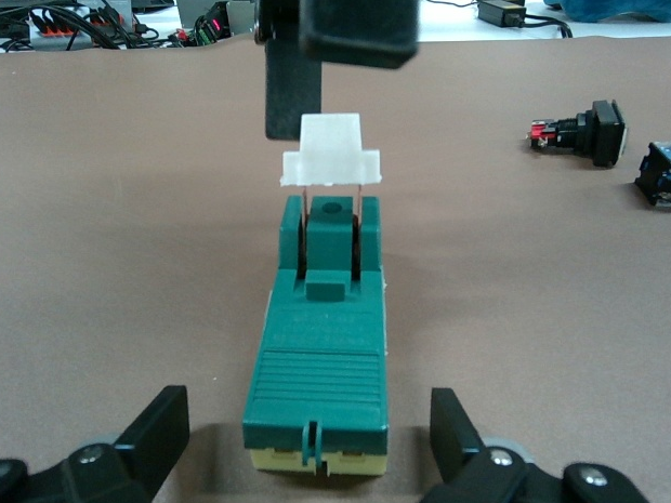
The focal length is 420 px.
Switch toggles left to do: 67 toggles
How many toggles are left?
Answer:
67 toggles
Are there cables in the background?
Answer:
Yes, there are.
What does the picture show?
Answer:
A teal electrical device with a white top piece sits on a brown surface in front of black gripper fingers, with small black components off to the right and cables behind.
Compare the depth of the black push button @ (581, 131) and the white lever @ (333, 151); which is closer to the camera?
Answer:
The white lever
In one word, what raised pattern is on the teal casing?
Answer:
Ridges
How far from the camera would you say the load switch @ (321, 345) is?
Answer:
13.8cm
